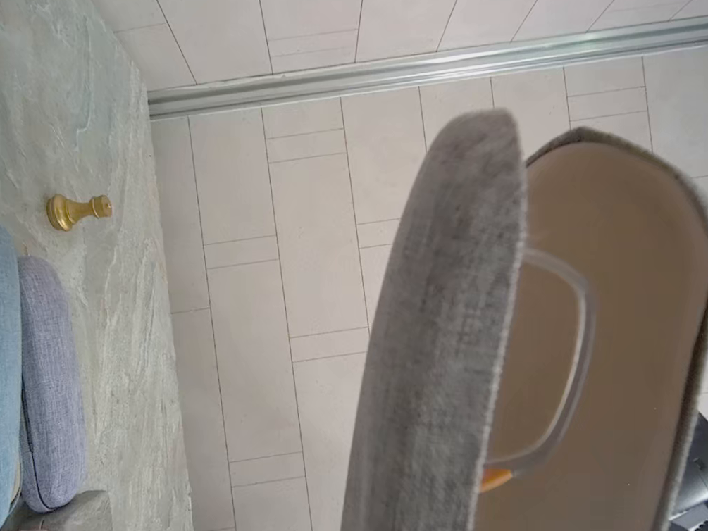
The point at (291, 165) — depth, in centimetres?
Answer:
About 76.6 cm.
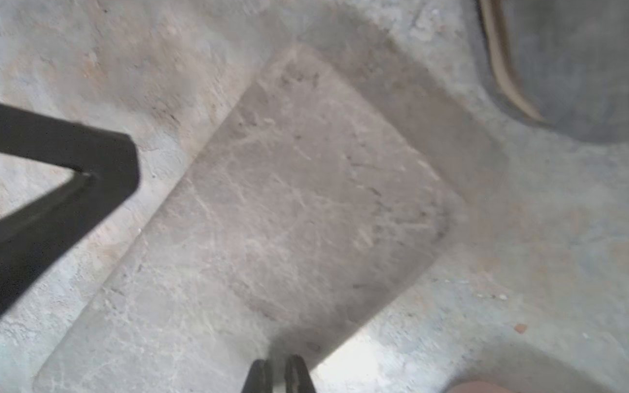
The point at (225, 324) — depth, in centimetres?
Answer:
About 10.0 cm.
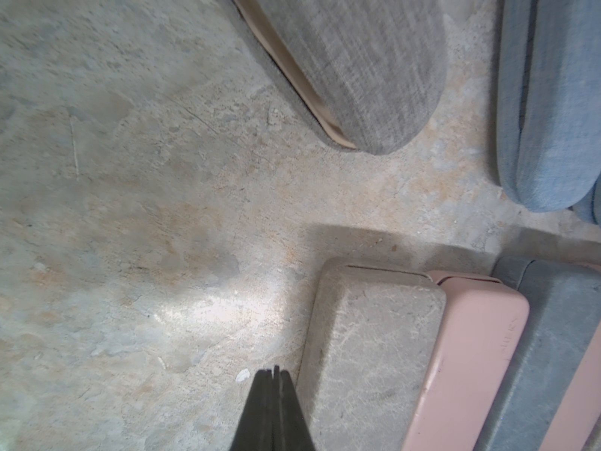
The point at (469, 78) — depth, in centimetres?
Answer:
About 15.4 cm.
